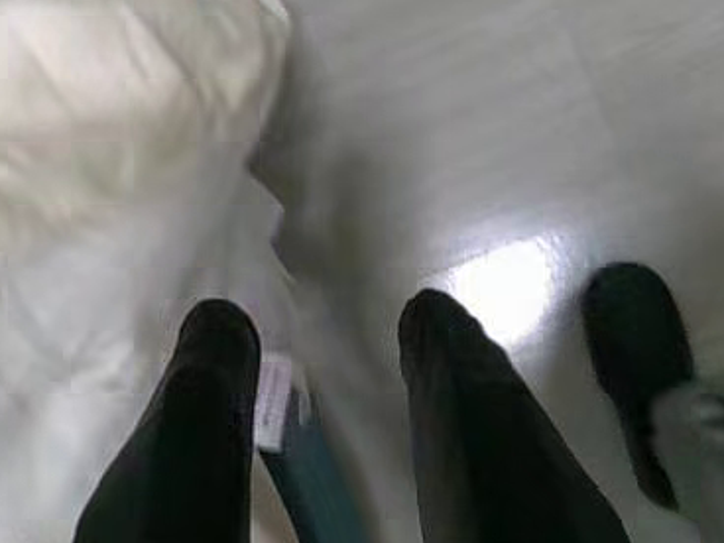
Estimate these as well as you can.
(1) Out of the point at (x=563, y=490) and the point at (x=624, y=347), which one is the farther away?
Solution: The point at (x=624, y=347)
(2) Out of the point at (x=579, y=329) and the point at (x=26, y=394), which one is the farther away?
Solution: The point at (x=579, y=329)
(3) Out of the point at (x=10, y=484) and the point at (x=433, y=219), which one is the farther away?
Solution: The point at (x=433, y=219)
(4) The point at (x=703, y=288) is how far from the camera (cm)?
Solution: 61.5 cm
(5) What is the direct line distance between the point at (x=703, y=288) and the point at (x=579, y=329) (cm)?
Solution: 9.1 cm
